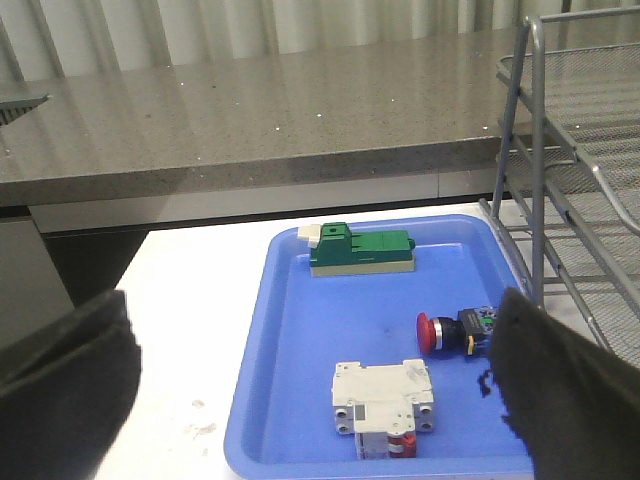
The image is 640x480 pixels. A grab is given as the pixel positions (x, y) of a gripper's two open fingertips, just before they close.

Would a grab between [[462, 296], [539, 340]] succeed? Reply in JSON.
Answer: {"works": false, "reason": "misses"}

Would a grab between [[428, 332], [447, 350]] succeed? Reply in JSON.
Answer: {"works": false, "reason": "too_narrow"}

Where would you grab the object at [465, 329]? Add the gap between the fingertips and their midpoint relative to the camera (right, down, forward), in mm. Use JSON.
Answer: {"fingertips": [[409, 349], [490, 344]], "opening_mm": 71, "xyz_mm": [115, 112, 439]}

